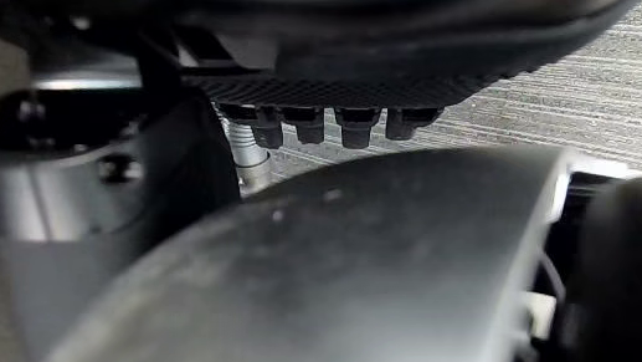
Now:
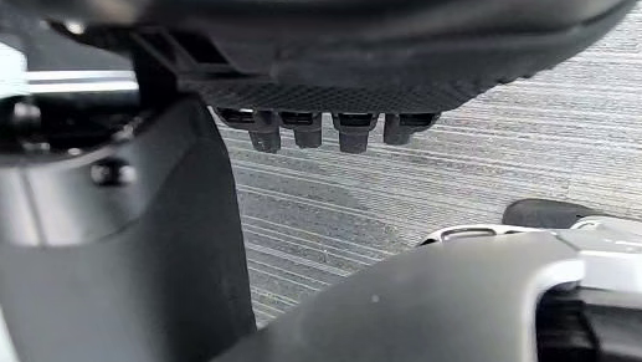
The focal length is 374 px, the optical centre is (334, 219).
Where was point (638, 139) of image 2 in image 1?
out of view
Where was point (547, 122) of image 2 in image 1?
out of view
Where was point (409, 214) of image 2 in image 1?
hidden
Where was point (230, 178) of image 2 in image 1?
on the gripper
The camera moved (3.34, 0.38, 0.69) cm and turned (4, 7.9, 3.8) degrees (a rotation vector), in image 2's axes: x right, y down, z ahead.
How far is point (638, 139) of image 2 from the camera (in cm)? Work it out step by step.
In image 1: out of view, so can't triangulate
Depth by eye ≈ 49.7 cm
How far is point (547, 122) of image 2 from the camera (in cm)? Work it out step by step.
In image 1: out of view, so can't triangulate
Depth by eye ≈ 53.9 cm
